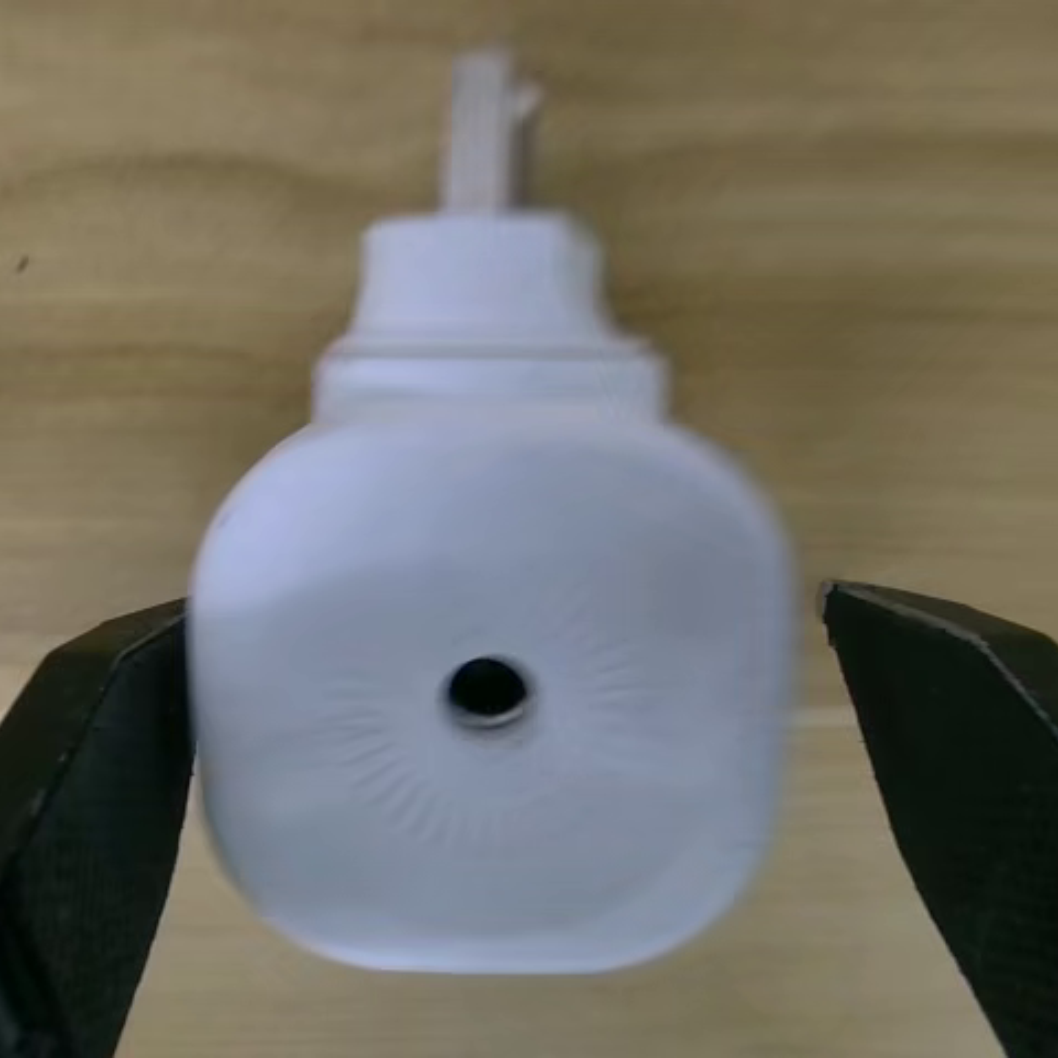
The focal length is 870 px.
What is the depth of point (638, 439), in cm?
7.5
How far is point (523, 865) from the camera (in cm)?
8.2
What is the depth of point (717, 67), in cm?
9.7
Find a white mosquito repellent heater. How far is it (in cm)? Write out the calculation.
Location: (492, 695)
Endpoints: (219, 512), (768, 512)
Size in pixels = 768 - 219 = 549 px
Physical size ≈ 5.0 cm
Distance = focal length * physical size / size in pixels = 870 * 5.0 / 549 = 7.9 cm
